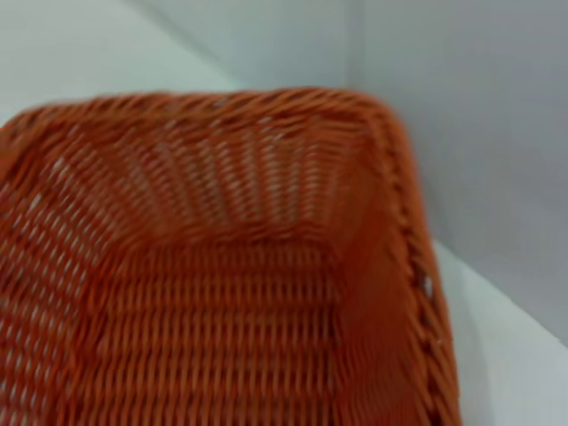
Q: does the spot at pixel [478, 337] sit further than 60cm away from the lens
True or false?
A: false
